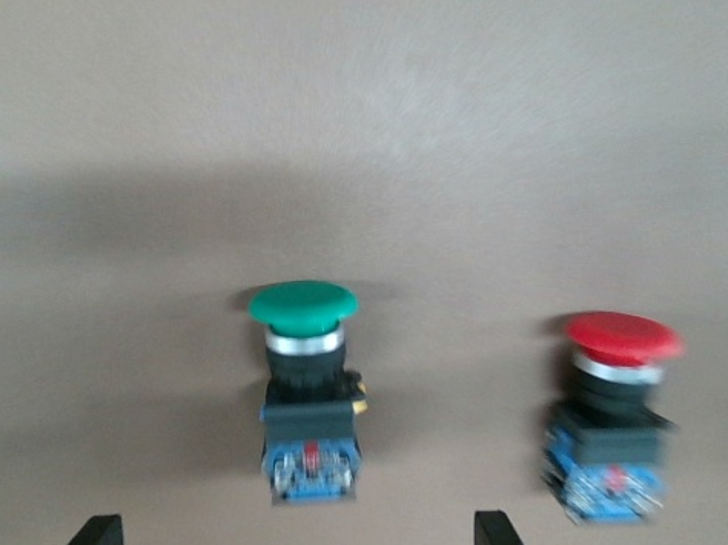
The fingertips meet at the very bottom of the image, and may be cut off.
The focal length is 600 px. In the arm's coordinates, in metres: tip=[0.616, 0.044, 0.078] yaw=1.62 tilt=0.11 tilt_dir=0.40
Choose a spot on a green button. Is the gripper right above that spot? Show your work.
Green button: at (303, 396)
Spot straight below the gripper: (301, 446)
Offset right in the image ≈ 0.001 m
Offset up in the image ≈ 0.016 m
Image right, in the arm's axes = (cos(yaw), sin(yaw)) = (cos(1.62), sin(1.62)) = (-0.049, 0.999)
Image up, in the arm's axes = (-sin(yaw), cos(yaw)) = (-0.999, -0.049)
Move = offset right * image right + offset up * image up = 0.001 * (-0.049, 0.999) + 0.016 * (-0.999, -0.049) = (-0.016, 0.000) m
Target = tip + move = (0.616, 0.044) + (-0.016, 0.000) = (0.600, 0.044) m
Length of the move = sqrt((-0.016)^2 + 0.000^2) = 0.016 m
Lined up (within 0.02 m)? 0.016 < 0.02, so yes
